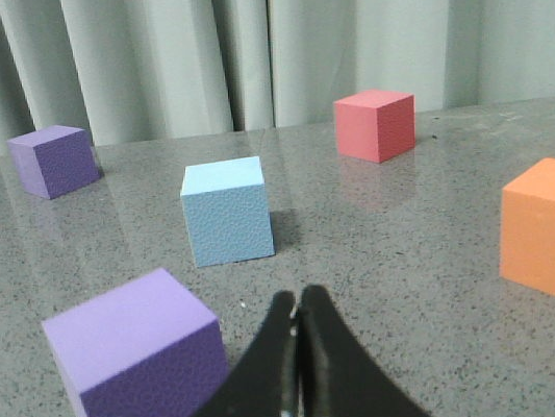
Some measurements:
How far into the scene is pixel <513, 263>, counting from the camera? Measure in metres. 0.316 metres
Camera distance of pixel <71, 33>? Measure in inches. 26.2 inches
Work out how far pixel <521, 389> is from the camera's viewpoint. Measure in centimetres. 24.8 centimetres
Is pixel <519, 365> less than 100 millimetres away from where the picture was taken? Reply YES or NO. NO
